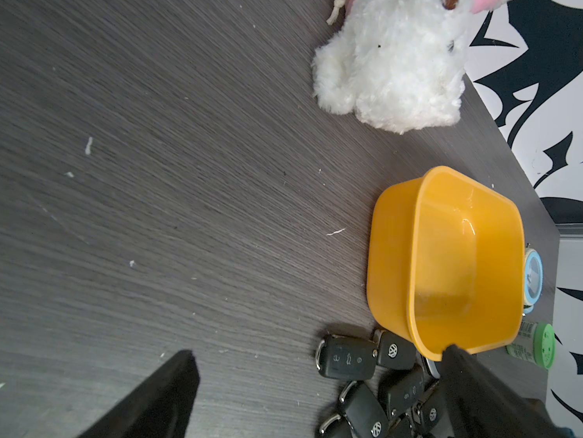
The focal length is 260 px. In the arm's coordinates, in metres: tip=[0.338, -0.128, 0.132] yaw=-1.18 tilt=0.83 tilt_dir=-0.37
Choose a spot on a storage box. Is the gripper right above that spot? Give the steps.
Storage box: pixel (458, 267)
Where the gripper would land: (218, 306)
Gap right in the picture ≈ 0.322 m
Gap up in the picture ≈ 0.011 m
Picture right, in the arm's axes = (cos(yaw), sin(yaw)) = (cos(-1.18), sin(-1.18)) = (0.381, -0.925)
Picture up, in the arm's axes = (-sin(yaw), cos(yaw)) = (0.925, 0.381)
Move = gap right × picture right + gap up × picture up = 0.322 × (0.381, -0.925) + 0.011 × (0.925, 0.381) = (0.133, -0.294) m
New position = tip + move = (0.338, -0.128) + (0.133, -0.294) = (0.471, -0.422) m
Distance to move = √(0.133² + (-0.294)²) = 0.323 m
Lined up (within 0.02 m)? 0.323 ≥ 0.02, so no
